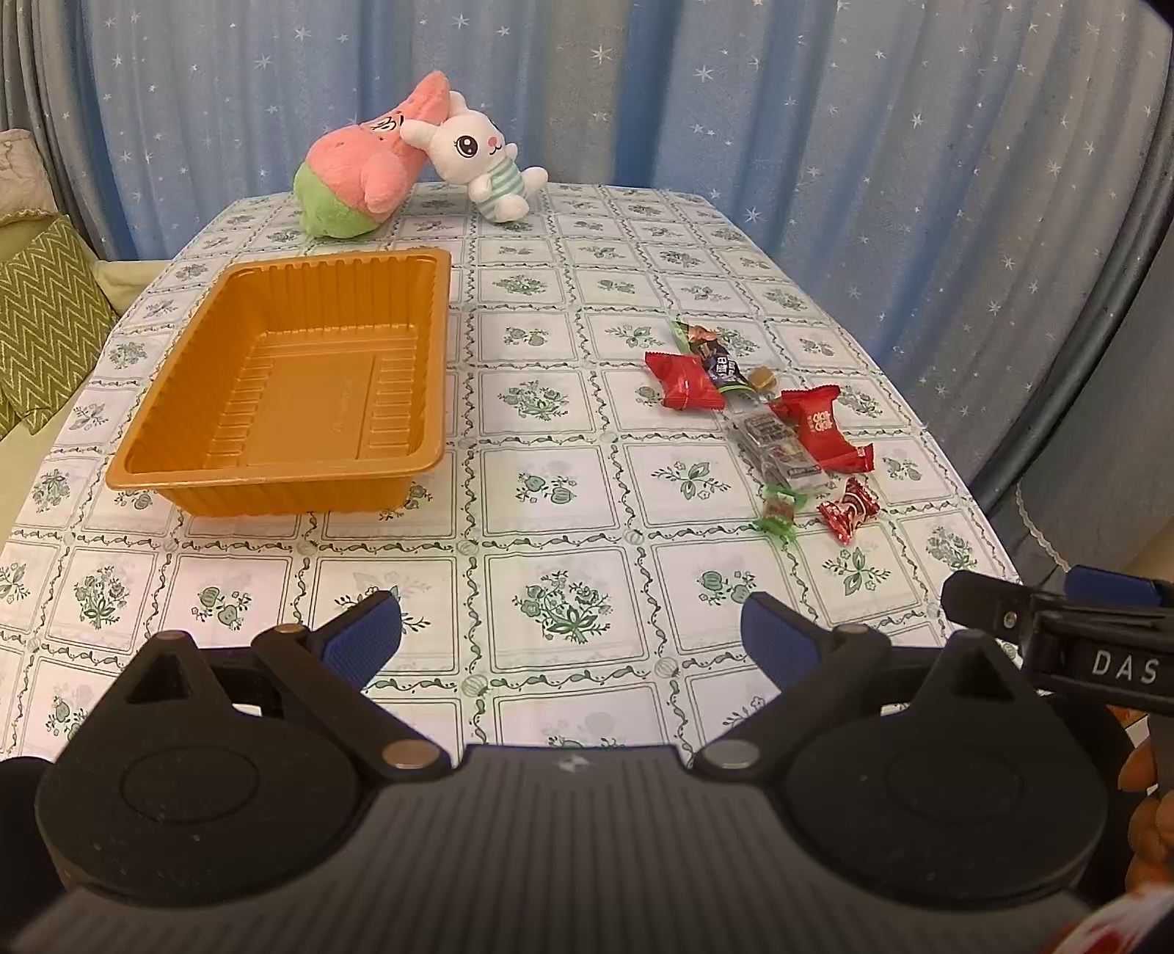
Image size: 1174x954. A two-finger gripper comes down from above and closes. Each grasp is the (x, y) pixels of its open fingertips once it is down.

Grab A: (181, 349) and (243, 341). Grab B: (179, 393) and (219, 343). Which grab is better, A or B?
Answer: A

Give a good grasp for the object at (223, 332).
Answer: [[403, 378], [479, 405]]

